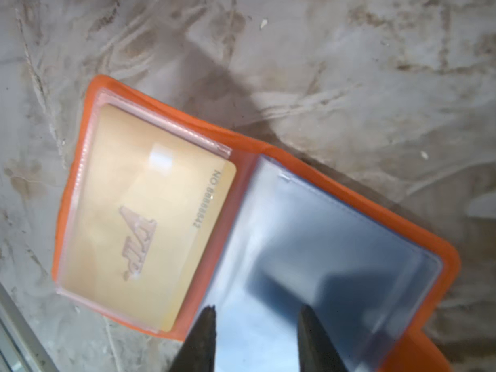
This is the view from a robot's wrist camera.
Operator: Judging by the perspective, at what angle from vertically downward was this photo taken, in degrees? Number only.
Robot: 30
